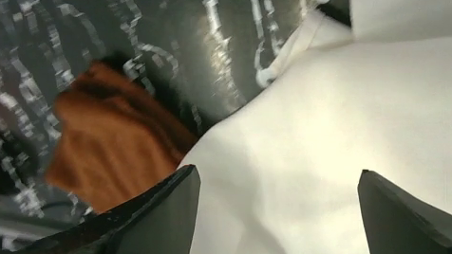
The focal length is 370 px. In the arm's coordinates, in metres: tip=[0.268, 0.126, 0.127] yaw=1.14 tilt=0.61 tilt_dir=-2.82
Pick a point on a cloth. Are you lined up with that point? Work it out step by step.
Cloth: pixel (122, 142)
Spot straight below the gripper: (341, 104)
Gap right in the image ≈ -0.197 m
Gap up in the image ≈ -0.067 m
Image right, in the arm's axes = (cos(yaw), sin(yaw)) = (cos(1.14), sin(1.14)) = (0.418, 0.909)
Image up, in the arm's axes = (-sin(yaw), cos(yaw)) = (-0.909, 0.418)
Move = gap right × image right + gap up × image up = -0.197 × (0.418, 0.909) + (-0.067) × (-0.909, 0.418) = (-0.021, -0.207) m
Goal = tip + move = (0.268, 0.126) + (-0.021, -0.207) = (0.247, -0.081) m
Distance to move = √((-0.021)² + (-0.207)²) = 0.208 m
Lined up (within 0.02 m)? 0.208 ≥ 0.02, so no
